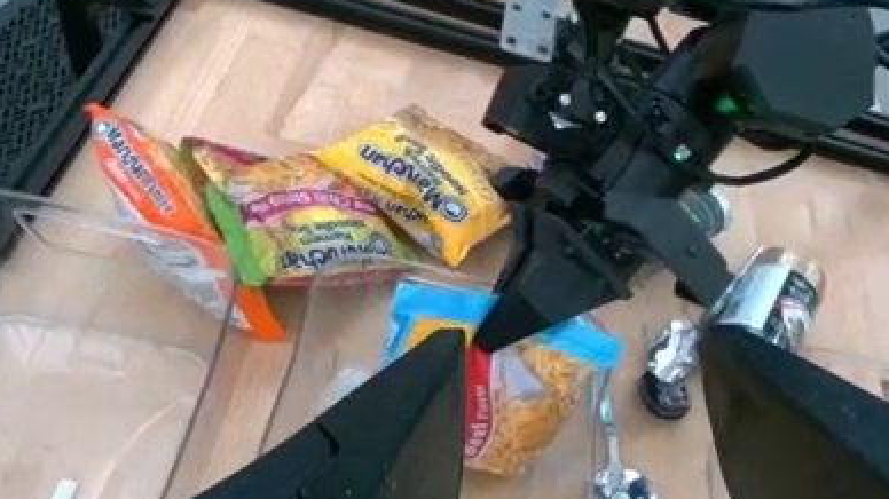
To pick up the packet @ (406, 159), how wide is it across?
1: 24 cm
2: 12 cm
2

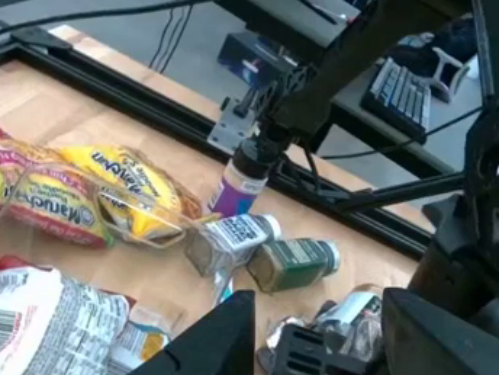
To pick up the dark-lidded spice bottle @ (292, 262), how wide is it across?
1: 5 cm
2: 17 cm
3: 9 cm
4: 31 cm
1

